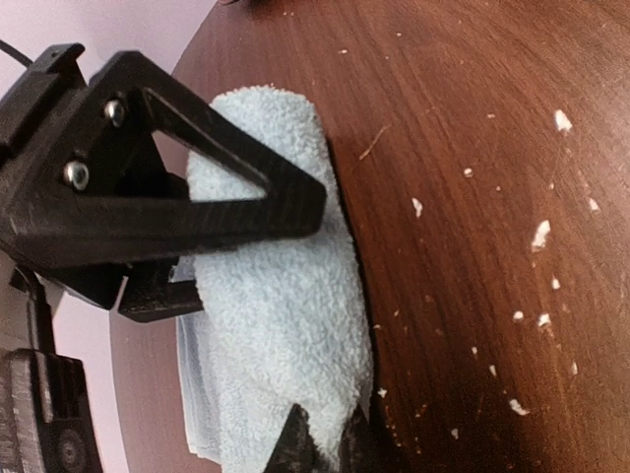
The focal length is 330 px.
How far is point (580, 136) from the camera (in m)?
0.068
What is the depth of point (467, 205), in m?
0.092
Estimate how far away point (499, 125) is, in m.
0.086
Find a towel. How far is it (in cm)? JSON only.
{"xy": [279, 339], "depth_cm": 8.1}
